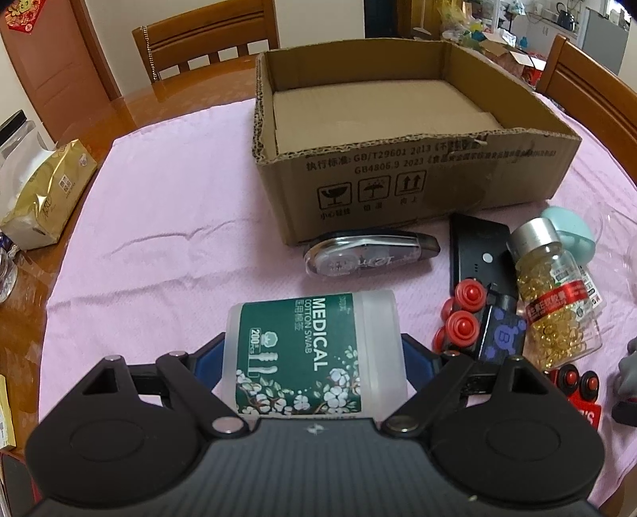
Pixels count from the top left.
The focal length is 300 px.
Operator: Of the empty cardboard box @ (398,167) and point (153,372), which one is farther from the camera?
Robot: The empty cardboard box @ (398,167).
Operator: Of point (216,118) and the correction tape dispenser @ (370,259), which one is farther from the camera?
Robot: Point (216,118).
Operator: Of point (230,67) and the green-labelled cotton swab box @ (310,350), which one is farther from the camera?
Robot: Point (230,67).
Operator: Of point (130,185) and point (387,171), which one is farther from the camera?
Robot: Point (130,185).
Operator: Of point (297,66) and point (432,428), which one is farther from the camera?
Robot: Point (297,66).
